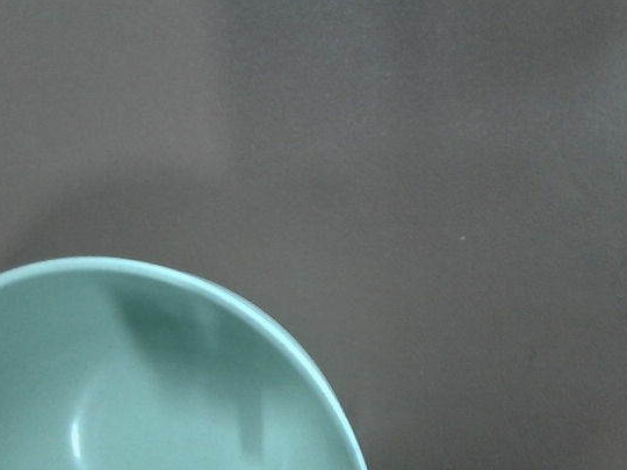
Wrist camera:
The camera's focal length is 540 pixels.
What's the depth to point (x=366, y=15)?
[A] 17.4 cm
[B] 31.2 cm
[A]
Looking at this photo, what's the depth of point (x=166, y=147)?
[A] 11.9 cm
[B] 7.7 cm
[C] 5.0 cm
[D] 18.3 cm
[D]
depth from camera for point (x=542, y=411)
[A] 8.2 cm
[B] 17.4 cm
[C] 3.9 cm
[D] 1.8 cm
[B]
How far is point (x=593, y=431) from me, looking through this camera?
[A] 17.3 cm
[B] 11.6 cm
[A]
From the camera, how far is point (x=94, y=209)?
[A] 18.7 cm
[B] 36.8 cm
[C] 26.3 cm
[A]
